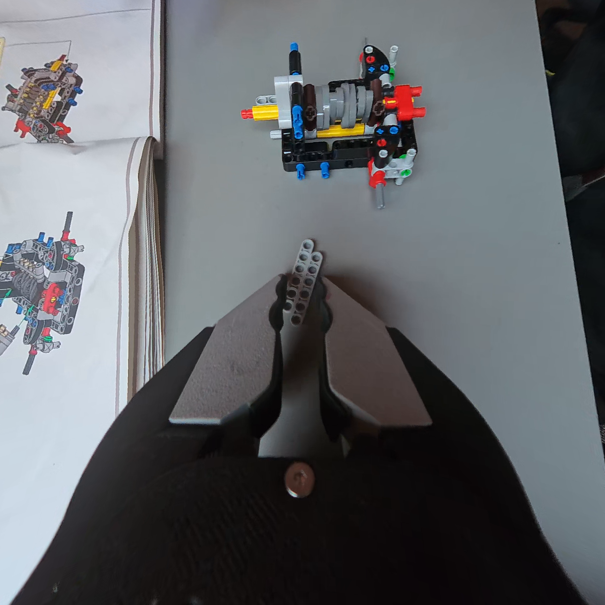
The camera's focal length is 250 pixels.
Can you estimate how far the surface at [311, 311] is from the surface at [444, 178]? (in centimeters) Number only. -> 12.9
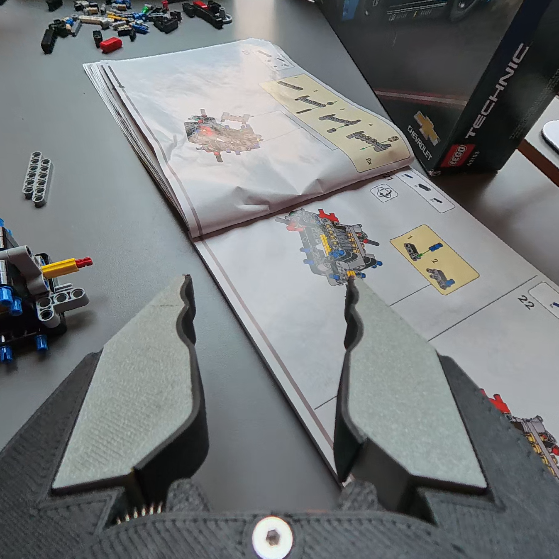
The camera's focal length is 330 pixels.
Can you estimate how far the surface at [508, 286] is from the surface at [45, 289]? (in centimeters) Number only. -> 27.4
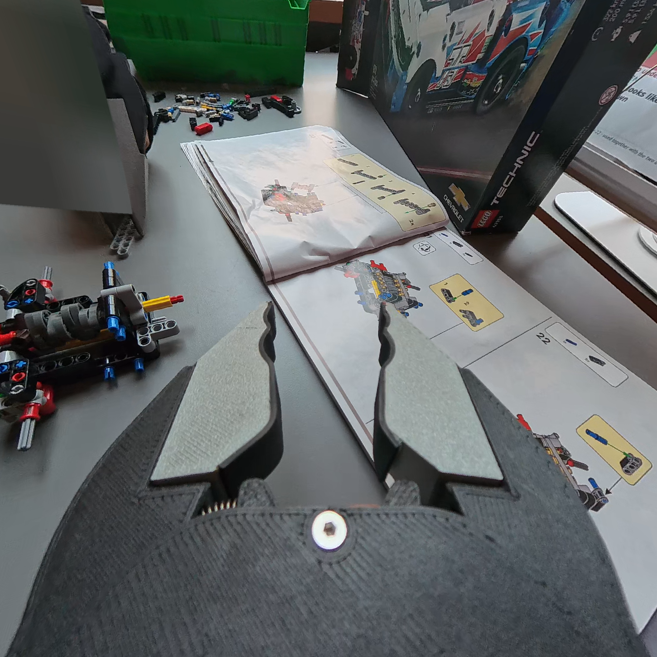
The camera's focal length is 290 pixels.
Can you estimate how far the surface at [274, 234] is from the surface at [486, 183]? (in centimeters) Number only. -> 18.8
